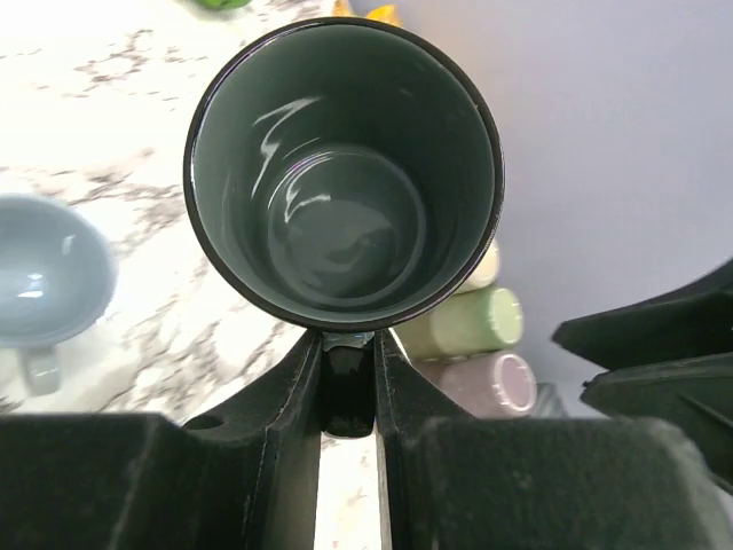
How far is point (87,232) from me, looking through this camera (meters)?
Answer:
The camera is 0.264m from point (87,232).
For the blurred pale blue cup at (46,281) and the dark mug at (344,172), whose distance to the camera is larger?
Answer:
That would be the blurred pale blue cup.
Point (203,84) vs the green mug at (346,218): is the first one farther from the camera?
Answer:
yes
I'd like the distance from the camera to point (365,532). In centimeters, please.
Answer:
Depth: 46.8cm.
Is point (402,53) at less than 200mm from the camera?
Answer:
yes
